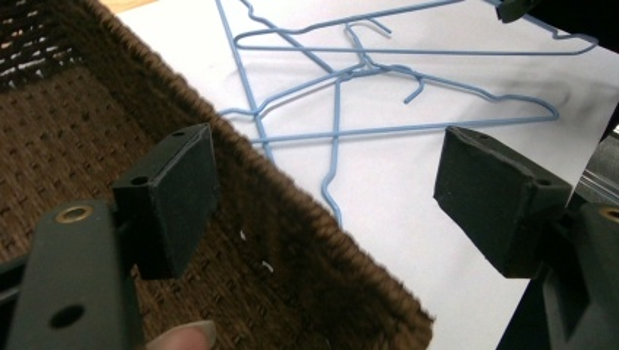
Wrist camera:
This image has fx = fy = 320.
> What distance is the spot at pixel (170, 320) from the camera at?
~19.3 centimetres
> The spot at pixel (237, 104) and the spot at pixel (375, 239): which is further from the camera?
the spot at pixel (237, 104)
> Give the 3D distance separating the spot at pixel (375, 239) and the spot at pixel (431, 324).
~14.8 centimetres
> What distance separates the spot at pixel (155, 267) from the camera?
~7.8 centimetres
